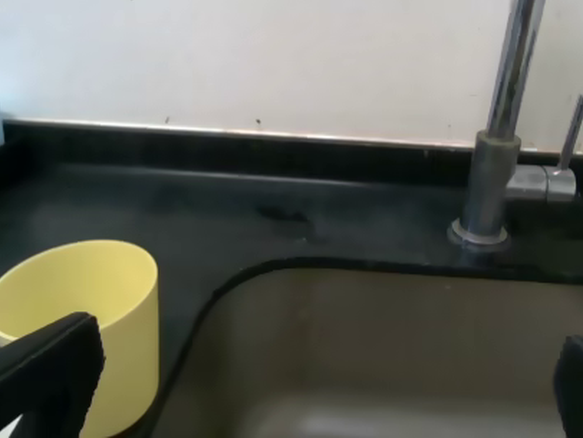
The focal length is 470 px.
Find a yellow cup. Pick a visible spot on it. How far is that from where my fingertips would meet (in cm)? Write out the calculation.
Where the fingertips would meet: pixel (329, 351), depth ≈ 9.7 cm
Yellow cup: pixel (92, 277), depth ≈ 26.8 cm
Forward = object depth - fingertip depth = 26.8 - 9.7 = 17.1 cm
Right of the fingertips ≈ -13.5 cm
Down from the fingertips ≈ 1.9 cm
Distance = √(forward² + right² + down²) = √(17.1² + (-13.5)² + 1.9²) = 21.9 cm
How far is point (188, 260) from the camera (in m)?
0.384
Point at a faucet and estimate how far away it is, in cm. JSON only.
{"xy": [500, 180], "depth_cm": 39.6}
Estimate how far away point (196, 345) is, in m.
0.318
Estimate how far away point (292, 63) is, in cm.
47.6
